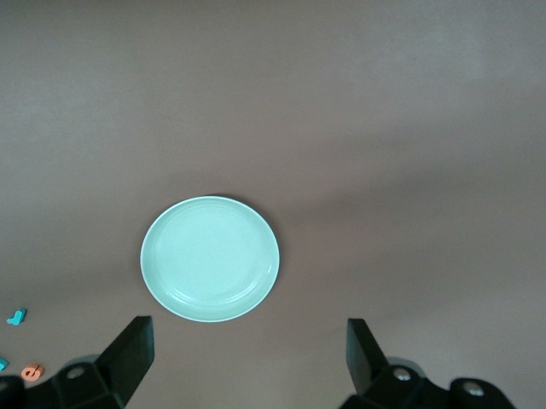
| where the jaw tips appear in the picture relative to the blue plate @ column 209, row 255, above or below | below |
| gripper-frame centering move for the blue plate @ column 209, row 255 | left 8.5 centimetres; down 5.3 centimetres |
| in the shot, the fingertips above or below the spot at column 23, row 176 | below |
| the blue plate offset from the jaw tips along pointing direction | 32.9 centimetres |
